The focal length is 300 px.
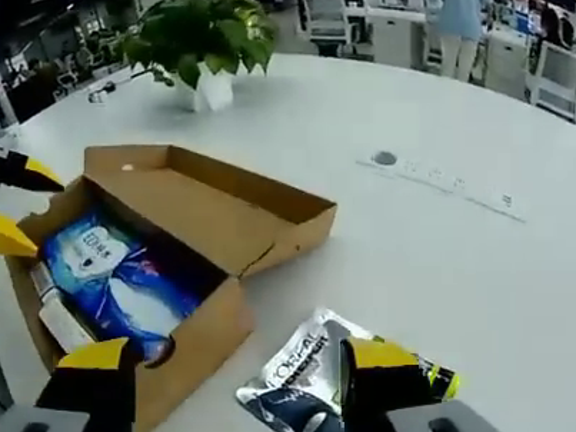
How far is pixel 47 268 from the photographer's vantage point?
29.7 cm

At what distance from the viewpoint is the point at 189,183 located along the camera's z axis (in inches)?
15.96

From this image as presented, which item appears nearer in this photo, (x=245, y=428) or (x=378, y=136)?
(x=245, y=428)

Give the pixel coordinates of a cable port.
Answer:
[386,158]

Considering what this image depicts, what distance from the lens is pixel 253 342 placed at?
0.851 ft

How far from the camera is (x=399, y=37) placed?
243.4 centimetres

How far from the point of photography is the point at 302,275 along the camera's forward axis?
0.31 metres

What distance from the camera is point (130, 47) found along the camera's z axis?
536 millimetres

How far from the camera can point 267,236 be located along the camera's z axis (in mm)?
297

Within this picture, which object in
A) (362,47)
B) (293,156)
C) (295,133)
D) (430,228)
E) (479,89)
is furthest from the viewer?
(362,47)

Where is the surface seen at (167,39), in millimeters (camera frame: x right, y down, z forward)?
(-231, -364, 504)

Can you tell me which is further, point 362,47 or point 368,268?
point 362,47

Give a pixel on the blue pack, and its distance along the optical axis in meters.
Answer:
(116,272), 0.261 meters

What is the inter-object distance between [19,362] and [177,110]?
2.203 ft

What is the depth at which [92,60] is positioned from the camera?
4.14 m

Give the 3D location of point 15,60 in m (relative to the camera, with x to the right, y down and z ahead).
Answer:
(-5.181, -3.124, 3.458)

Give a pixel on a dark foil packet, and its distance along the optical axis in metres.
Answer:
(329, 388), 0.220 metres

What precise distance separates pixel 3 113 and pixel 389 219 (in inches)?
96.58

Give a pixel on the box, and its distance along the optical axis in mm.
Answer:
[272,216], 356 mm

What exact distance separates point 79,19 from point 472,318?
701.7 centimetres

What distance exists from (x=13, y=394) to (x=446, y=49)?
9.758ft
